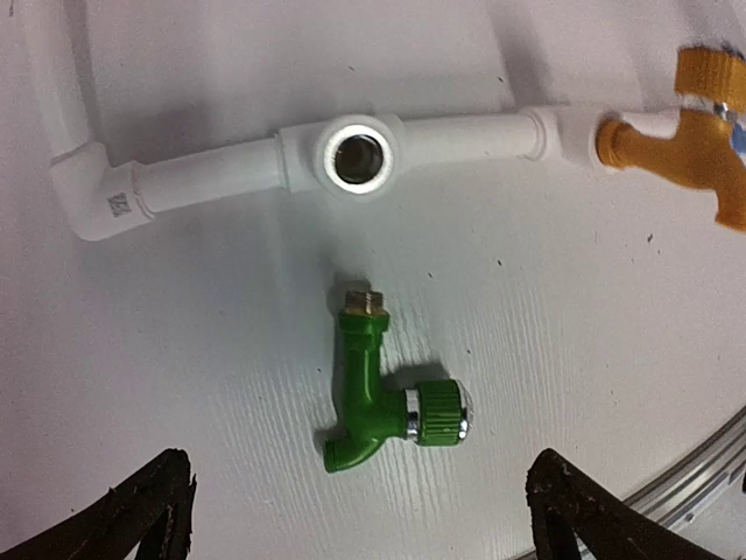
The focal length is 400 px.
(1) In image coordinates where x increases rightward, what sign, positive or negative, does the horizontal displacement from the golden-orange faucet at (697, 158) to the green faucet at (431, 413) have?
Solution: negative
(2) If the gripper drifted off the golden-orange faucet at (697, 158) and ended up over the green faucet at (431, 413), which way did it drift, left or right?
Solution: left
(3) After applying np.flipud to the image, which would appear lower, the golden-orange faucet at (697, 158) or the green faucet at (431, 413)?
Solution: the golden-orange faucet
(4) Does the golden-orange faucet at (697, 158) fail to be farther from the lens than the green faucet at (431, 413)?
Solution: yes
